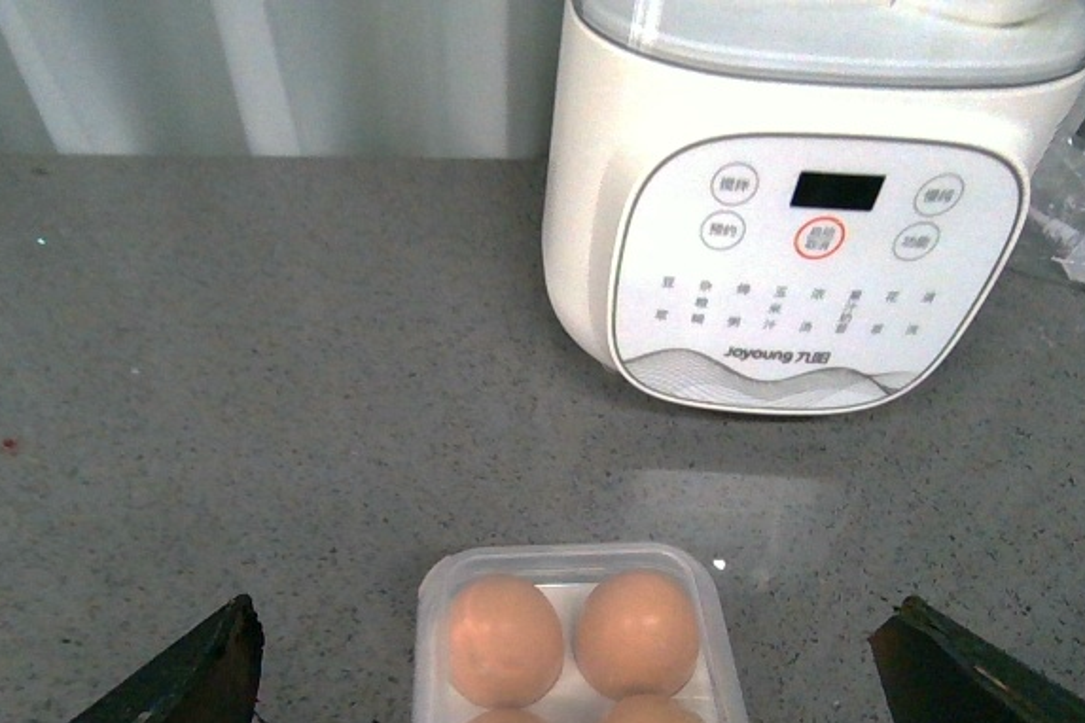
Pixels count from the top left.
How wide does the egg at 639,633 measure in centimeters?
Approximately 3.8 cm
How far away from the viewer does the egg at 639,633 sit in centimeters?
Approximately 24.0 cm
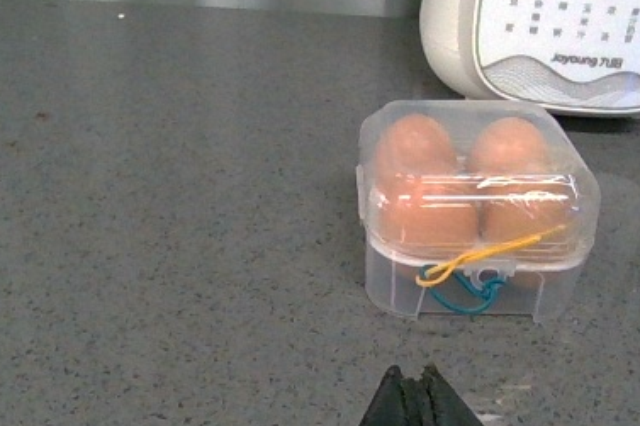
How far away from the viewer does the egg at 426,221 sit in centimeters?
Approximately 28.1 cm
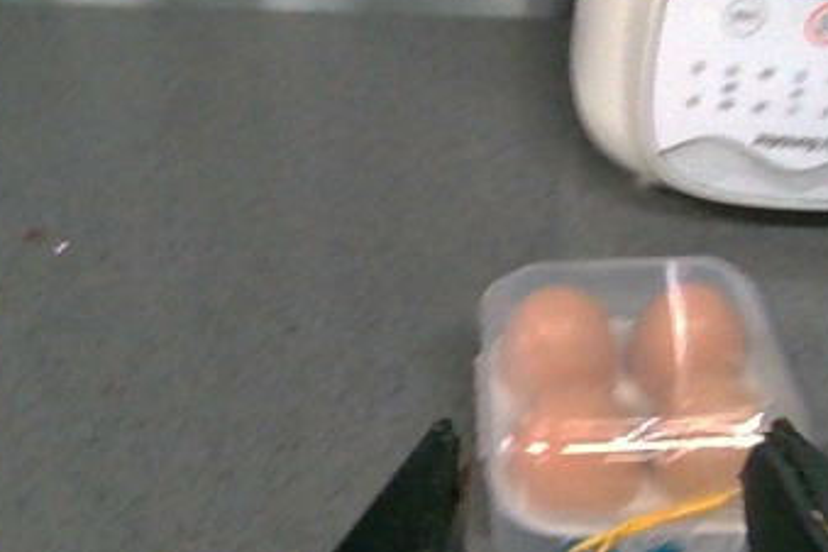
How far away from the viewer does the egg at 555,340 sit in centimeters?
Approximately 32.6 cm
